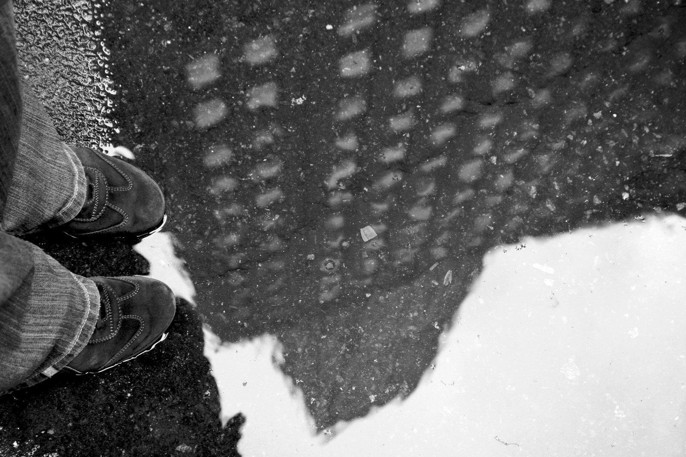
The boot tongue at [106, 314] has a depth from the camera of 55.7 cm.
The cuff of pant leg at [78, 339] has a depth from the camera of 50.7 cm.
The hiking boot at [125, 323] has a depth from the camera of 58.1 cm.
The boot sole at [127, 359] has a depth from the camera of 61.7 cm.
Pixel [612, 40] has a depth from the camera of 60.7 cm.
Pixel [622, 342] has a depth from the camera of 66.6 cm.
